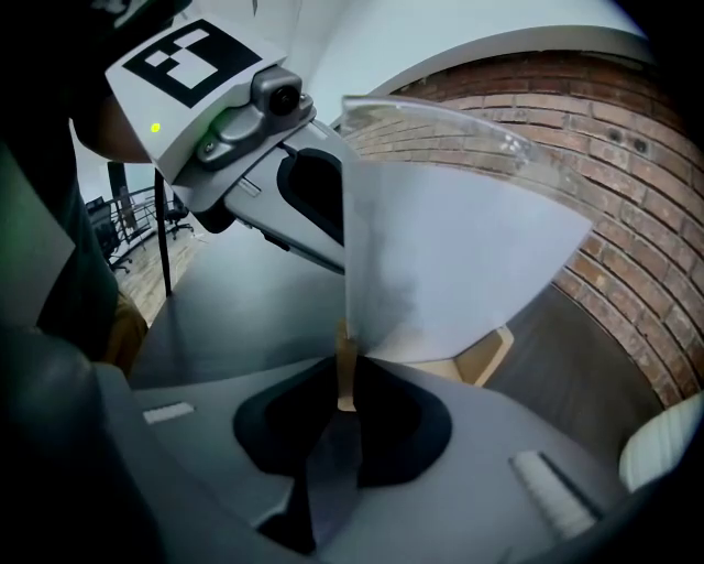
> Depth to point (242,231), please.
Around 0.372 metres.
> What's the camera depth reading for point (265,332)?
Around 0.165 metres.
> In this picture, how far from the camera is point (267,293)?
Around 0.206 metres.
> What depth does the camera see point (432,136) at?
Around 0.577 metres.
